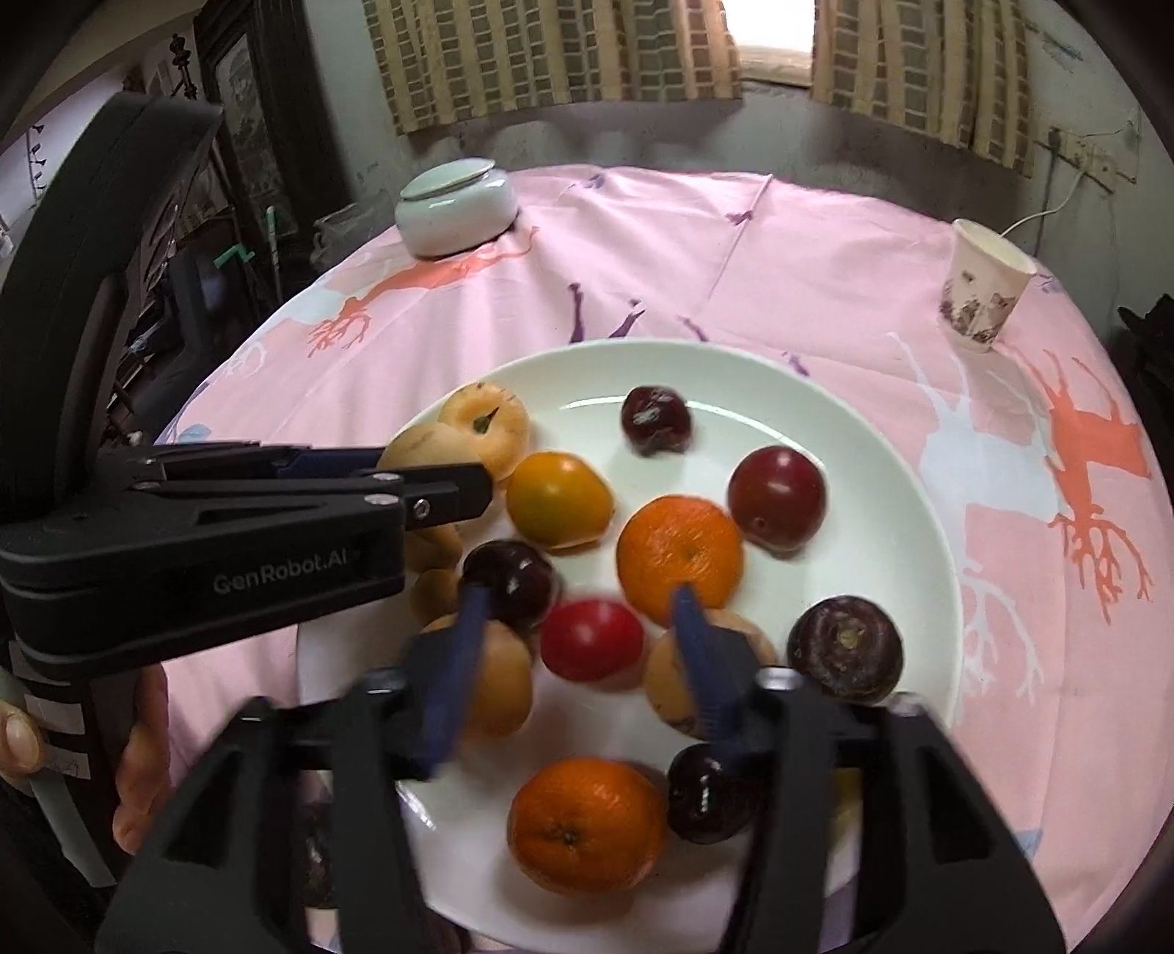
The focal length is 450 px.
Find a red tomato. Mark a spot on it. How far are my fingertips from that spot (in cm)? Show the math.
Where the fingertips would meet: pixel (585, 604), depth ~ 12.9 cm
Red tomato: pixel (593, 637), depth ~ 13.1 cm
Ahead = object depth - fingertip depth = 13.1 - 12.9 = 0.2 cm
Right of the fingertips ~ 0.2 cm
Down from the fingertips ~ 1.1 cm
Straight-line distance = sqrt(ahead**2 + right**2 + down**2) = sqrt(0.2**2 + 0.2**2 + 1.1**2) = 1.1 cm
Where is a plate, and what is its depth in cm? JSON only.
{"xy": [903, 470], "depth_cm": 14.9}
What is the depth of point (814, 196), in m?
0.398
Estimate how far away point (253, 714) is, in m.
0.060
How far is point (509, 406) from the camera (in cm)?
19.6
